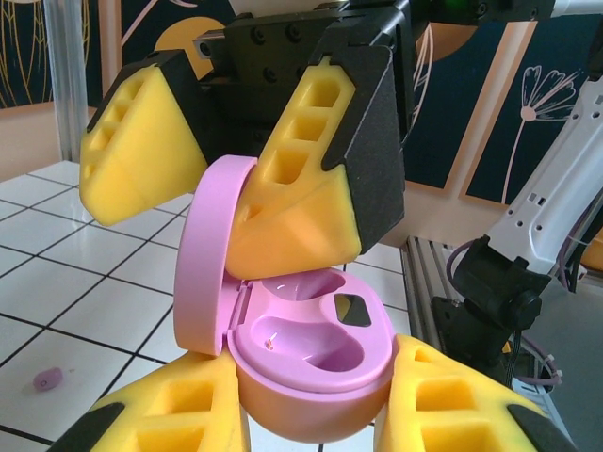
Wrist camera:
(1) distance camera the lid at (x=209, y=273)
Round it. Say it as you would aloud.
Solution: seven centimetres
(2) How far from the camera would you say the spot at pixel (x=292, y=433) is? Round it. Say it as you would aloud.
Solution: eight centimetres
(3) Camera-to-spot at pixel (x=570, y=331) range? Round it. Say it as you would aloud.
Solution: fifty-seven centimetres
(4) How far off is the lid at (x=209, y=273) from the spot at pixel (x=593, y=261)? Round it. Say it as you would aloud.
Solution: ninety-four centimetres
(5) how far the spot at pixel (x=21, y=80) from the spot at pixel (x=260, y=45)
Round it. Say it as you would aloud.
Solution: seventy-one centimetres
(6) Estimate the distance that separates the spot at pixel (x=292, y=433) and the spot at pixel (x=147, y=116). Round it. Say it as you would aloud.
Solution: twelve centimetres
